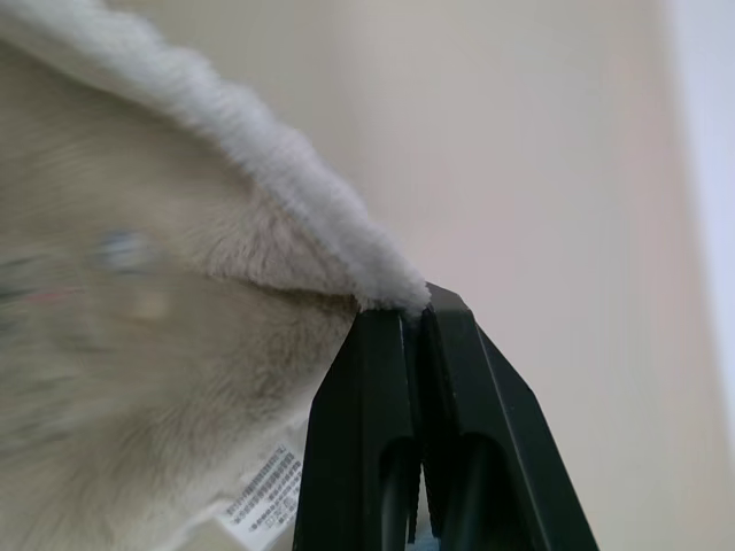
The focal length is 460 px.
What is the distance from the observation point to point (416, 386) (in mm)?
70

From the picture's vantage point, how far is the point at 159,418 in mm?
93

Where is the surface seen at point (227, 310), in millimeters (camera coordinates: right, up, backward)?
(-27, -7, -92)

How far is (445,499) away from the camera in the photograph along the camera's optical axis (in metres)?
0.07

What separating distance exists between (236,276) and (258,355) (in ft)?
0.06

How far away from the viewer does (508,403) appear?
0.215 feet

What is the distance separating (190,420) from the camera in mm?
94

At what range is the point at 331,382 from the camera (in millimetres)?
69

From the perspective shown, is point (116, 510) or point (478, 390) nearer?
point (478, 390)

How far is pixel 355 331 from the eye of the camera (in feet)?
0.24

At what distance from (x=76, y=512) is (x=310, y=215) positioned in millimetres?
79

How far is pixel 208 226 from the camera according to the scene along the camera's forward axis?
89 mm

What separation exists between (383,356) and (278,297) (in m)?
0.03

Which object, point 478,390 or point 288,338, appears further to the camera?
point 288,338

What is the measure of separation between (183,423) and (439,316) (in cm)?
5.8

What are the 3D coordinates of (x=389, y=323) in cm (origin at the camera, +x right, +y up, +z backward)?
(0.4, -0.8, -7.3)
